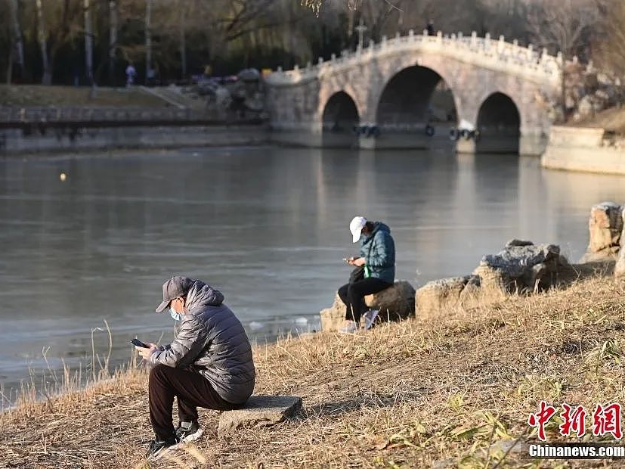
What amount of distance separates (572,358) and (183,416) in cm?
230

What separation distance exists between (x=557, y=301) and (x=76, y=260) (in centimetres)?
1022

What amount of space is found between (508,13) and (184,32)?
25687 mm

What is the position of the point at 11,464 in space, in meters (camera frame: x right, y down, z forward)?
(-1.58, 1.21, 5.81)

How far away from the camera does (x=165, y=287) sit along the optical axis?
5715 millimetres

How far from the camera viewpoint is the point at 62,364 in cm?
1047

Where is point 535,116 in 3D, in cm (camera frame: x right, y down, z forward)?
(902, -478, 4479)

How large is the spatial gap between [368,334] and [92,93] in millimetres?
41078

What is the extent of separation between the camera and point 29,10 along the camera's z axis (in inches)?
1864

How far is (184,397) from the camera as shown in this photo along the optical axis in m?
5.75

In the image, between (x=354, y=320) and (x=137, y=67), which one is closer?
(x=354, y=320)

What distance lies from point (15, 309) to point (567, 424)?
31.7 feet

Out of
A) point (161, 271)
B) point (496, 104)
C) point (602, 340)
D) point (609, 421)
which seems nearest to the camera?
point (609, 421)

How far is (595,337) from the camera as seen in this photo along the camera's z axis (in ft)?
22.7

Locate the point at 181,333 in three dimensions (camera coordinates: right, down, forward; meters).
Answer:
(-0.67, 0.50, 5.65)

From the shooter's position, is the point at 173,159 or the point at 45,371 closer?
the point at 45,371

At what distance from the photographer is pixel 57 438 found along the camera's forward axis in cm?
629

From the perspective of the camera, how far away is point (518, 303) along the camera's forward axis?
8781 mm

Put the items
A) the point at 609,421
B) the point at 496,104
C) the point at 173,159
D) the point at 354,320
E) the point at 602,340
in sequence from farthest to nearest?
the point at 496,104 > the point at 173,159 > the point at 354,320 > the point at 602,340 > the point at 609,421

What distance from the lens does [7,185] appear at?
1148 inches

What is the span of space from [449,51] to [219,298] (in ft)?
141

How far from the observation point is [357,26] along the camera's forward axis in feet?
194

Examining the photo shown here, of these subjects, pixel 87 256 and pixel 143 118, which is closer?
pixel 87 256
